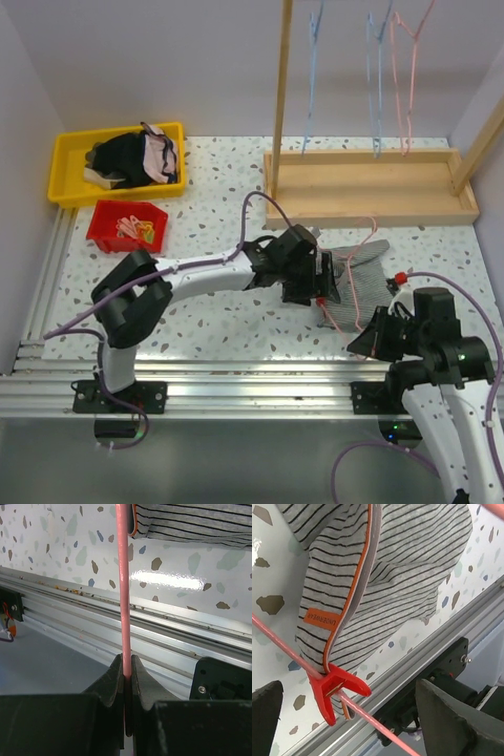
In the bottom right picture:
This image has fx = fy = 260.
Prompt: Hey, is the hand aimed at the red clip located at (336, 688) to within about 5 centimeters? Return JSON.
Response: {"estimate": true}

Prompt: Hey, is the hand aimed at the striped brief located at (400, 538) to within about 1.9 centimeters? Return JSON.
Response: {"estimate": false}

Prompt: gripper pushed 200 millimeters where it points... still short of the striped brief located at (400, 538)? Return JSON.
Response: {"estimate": false}

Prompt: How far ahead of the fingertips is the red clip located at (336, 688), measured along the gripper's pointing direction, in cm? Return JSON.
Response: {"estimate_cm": 0.7}

